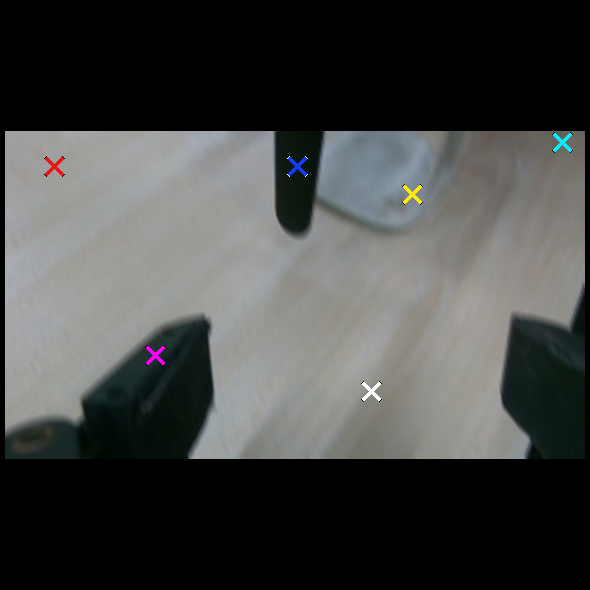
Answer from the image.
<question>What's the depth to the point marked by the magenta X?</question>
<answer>78 millimeters</answer>
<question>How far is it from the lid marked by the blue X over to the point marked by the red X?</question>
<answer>145 millimeters</answer>
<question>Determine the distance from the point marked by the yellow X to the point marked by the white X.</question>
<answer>107 millimeters</answer>
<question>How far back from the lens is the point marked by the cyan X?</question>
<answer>219 millimeters</answer>
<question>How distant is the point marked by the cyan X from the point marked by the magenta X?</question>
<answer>254 millimeters</answer>
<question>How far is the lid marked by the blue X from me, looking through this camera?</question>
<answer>132 millimeters</answer>
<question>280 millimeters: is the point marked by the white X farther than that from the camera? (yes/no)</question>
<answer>no</answer>
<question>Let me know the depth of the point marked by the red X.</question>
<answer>209 millimeters</answer>
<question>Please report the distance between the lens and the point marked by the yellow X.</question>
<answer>193 millimeters</answer>
